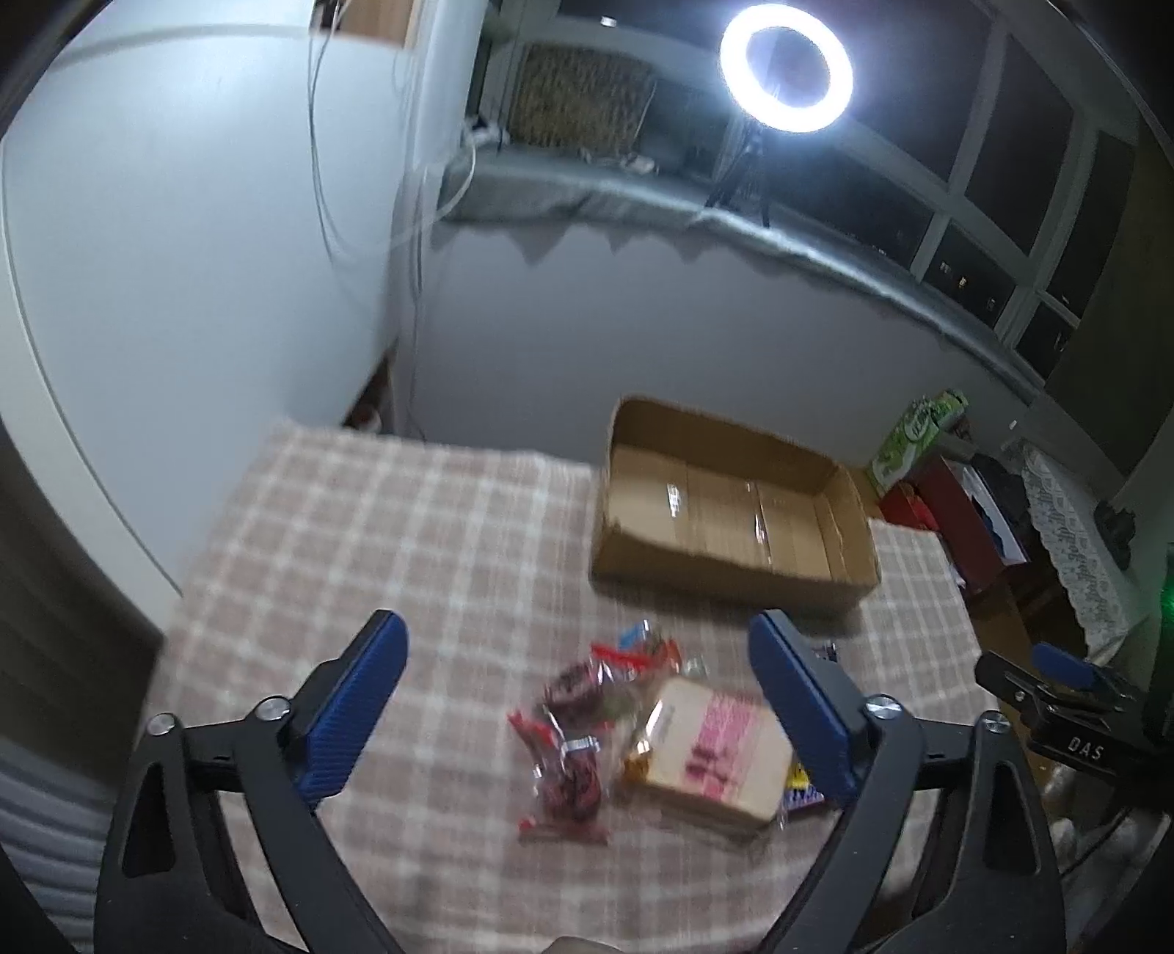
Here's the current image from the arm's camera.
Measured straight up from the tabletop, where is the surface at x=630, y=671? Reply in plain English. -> Measured up from the tabletop, the surface at x=630, y=671 is at 3.2 cm.
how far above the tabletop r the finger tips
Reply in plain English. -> The tool tip's height over the tabletop is 18.2 cm.
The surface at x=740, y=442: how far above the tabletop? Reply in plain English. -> Measured up from the tabletop, the surface at x=740, y=442 is at 4.7 cm.
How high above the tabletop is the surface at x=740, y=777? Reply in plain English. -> Measured up from the tabletop, the surface at x=740, y=777 is at 4.1 cm.
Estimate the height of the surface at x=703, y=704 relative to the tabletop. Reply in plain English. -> Relative to the tabletop, the height of the surface at x=703, y=704 is 4.0 cm.
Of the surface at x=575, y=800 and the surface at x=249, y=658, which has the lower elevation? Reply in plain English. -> The one that's lower is the surface at x=249, y=658.
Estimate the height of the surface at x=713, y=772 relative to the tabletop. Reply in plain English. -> Relative to the tabletop, the height of the surface at x=713, y=772 is 4.0 cm.
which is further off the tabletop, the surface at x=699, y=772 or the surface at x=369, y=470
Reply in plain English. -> The one that's higher is the surface at x=699, y=772.
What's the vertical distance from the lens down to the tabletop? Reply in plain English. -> The camera is 29.8 cm above the tabletop.
